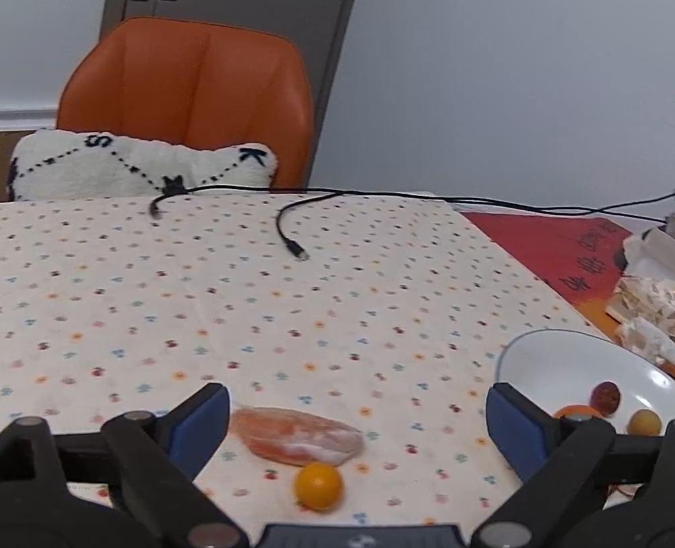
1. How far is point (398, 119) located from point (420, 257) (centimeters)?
108.8 centimeters
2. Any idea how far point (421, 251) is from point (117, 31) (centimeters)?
71.0 centimeters
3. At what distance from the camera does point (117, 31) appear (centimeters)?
78.7 centimeters
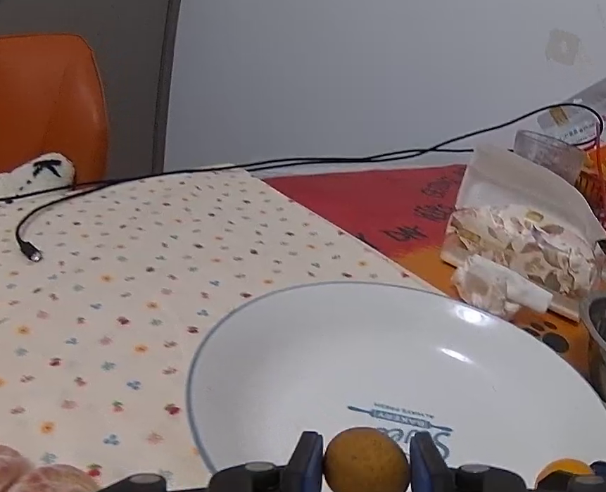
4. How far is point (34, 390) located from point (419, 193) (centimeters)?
52.6 centimeters
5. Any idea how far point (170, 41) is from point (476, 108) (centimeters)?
120.9 centimeters
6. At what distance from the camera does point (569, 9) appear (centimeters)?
71.5 centimeters
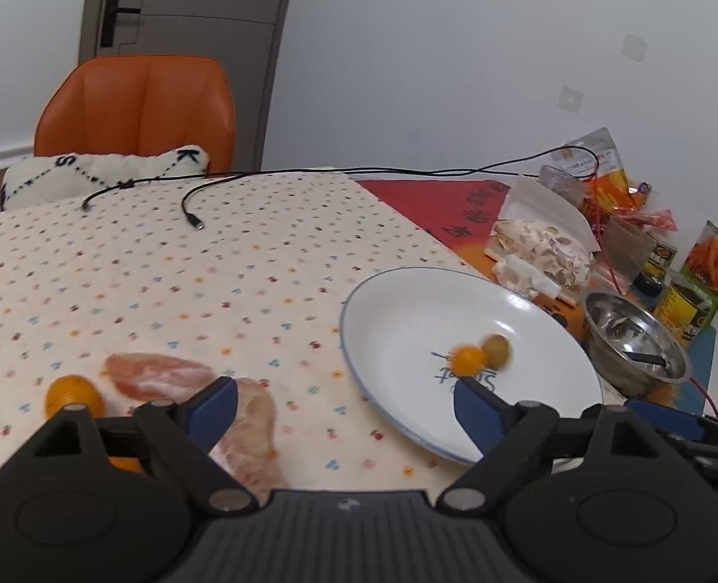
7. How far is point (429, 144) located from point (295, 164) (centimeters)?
71.5 centimeters
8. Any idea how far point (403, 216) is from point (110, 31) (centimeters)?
142.8 centimeters
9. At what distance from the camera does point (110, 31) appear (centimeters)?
105.3 centimeters
